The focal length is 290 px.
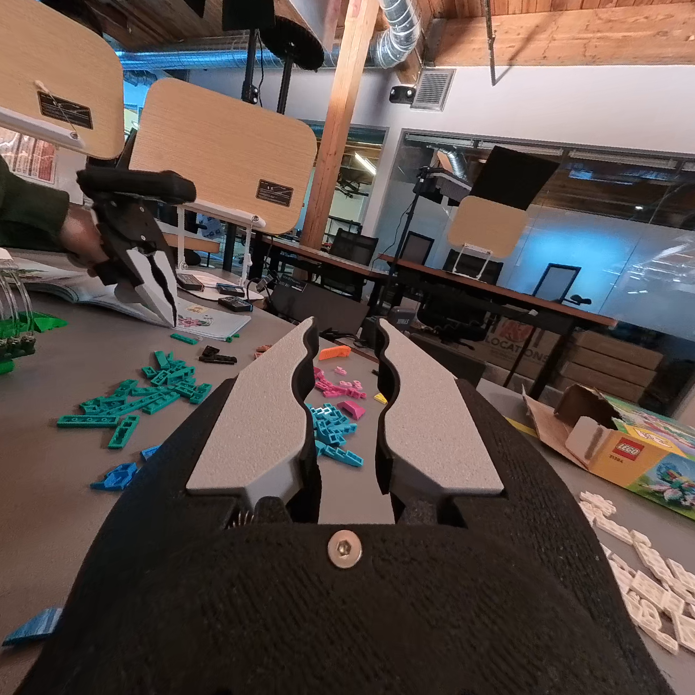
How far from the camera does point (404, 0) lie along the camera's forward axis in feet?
7.28

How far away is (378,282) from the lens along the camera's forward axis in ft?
6.93

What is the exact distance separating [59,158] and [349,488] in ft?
2.98

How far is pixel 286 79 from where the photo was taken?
1851mm

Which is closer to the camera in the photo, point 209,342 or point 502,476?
point 502,476

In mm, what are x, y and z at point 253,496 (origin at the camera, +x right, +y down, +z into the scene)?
(-21, 33, 64)

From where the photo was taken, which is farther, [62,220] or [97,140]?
[97,140]

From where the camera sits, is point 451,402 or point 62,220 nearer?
point 451,402

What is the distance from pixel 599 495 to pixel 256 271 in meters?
2.42

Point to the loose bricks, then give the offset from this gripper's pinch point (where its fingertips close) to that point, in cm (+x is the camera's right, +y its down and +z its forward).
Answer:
(150,395), offset (-16.7, 5.4, 9.5)

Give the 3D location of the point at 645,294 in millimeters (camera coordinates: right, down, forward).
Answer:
(2999, -538, 2937)

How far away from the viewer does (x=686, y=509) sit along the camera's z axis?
304 millimetres

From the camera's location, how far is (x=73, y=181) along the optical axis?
642 millimetres

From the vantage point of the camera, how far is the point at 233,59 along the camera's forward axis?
12.702 ft

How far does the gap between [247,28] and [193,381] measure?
2.927 feet

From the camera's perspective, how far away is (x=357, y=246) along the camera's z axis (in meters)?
2.72

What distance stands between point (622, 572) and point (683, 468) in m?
0.18

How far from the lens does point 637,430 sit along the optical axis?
333 mm
